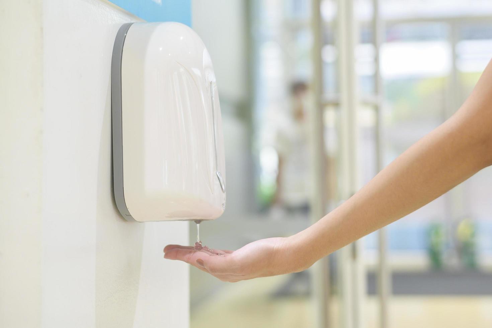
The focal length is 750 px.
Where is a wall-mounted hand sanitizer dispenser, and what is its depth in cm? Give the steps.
Pixel: (166, 126)
Edge pixels: (155, 24), (176, 219)
Size in the image = √((176 − 155)² + (219 − 24)²) = 196 px
Physical size ≈ 25.0 cm
Distance from the camera = focal length × physical size / size in the image = 750 × 25.0 / 196 = 95.7 cm
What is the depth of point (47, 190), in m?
0.837
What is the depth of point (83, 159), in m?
0.900
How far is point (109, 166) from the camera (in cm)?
95.6
